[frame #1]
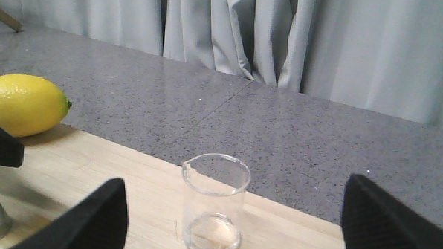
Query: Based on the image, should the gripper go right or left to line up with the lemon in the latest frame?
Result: left
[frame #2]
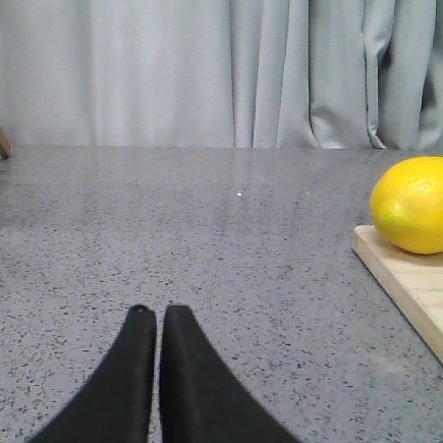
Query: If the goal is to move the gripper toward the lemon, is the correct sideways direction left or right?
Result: right
